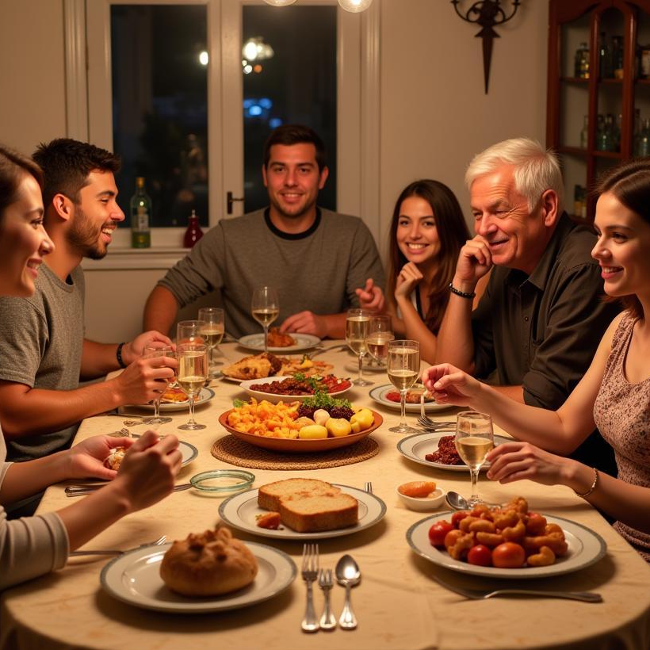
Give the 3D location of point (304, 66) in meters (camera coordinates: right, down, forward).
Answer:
(-0.10, -1.22, 4.56)

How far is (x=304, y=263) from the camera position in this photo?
12.7ft

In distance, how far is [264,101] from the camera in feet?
15.0

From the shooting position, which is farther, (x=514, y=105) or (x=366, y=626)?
(x=514, y=105)

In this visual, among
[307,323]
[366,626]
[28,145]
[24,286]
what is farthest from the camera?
[28,145]

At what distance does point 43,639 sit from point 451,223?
2.54 meters

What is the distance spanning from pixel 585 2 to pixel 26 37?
244cm

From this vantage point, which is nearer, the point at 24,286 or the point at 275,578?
the point at 275,578

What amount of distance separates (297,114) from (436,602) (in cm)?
354

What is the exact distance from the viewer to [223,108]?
4.50 metres

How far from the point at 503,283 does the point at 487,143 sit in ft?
5.99

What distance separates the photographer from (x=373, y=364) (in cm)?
295

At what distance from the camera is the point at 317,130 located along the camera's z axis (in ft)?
15.1

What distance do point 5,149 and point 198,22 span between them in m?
3.05

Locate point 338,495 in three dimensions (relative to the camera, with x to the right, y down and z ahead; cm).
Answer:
(2, 28, 163)

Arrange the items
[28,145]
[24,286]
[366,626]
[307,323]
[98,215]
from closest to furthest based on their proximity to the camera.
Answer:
[366,626]
[24,286]
[98,215]
[307,323]
[28,145]

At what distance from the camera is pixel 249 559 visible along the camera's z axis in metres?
1.37

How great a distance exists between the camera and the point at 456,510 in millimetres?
1689

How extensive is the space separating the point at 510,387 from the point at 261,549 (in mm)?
1265

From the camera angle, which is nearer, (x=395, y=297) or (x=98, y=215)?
(x=98, y=215)

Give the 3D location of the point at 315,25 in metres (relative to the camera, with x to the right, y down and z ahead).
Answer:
(-0.05, -1.40, 4.54)

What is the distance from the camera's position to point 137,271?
4.45m

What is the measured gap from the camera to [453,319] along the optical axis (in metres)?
2.97
